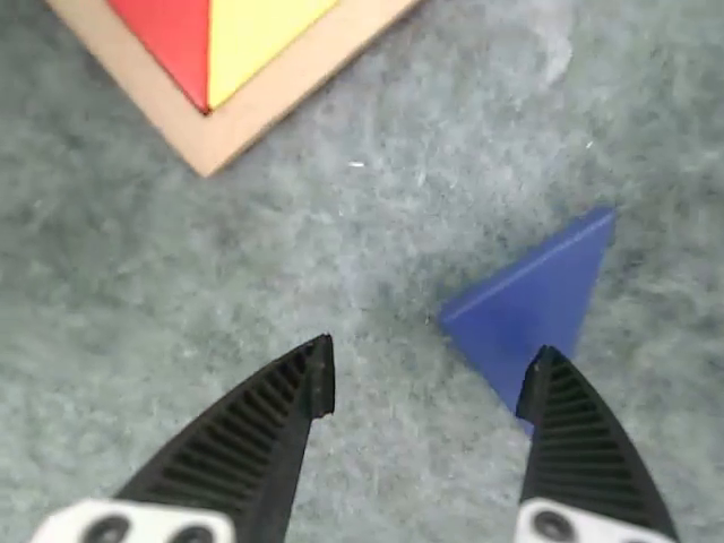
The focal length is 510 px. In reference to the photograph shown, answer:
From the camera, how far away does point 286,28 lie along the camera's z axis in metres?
0.12

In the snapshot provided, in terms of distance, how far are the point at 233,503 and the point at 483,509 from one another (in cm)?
11.2

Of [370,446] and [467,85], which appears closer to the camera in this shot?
[467,85]

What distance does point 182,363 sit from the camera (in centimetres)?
15.5

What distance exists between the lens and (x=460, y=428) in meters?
0.16

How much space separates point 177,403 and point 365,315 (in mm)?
65

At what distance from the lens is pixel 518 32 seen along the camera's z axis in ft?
0.41

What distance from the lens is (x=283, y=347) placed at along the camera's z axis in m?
0.15

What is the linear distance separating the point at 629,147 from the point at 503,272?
4.5cm

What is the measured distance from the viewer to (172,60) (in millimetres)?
124

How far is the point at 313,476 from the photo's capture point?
0.539 ft

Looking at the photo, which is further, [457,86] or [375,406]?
[375,406]

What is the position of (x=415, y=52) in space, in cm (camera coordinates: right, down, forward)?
(1.5, -5.3, 12.9)

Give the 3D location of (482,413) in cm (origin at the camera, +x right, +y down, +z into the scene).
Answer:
(3.8, 4.5, 15.7)

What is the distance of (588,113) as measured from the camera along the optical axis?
0.13 metres

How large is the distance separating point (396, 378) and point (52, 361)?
104 mm

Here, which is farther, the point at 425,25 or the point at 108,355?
the point at 108,355
